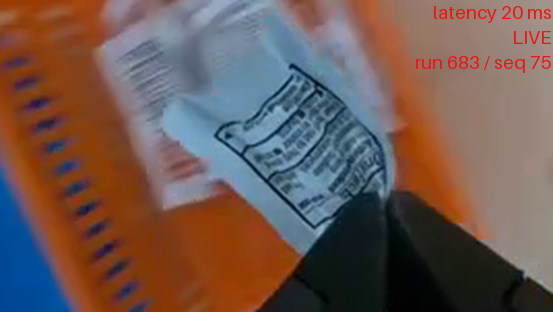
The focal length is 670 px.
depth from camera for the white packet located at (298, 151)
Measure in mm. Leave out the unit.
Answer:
203
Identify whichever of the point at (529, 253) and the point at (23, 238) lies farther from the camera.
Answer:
point at (23, 238)
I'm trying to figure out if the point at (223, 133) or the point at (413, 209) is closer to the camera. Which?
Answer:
point at (413, 209)
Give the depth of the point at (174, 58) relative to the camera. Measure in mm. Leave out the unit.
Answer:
216
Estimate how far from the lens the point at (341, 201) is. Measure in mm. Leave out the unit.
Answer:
201
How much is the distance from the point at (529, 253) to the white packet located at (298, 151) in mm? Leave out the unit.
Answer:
83
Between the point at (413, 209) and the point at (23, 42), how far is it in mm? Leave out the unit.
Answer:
154
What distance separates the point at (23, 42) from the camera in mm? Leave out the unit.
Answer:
208
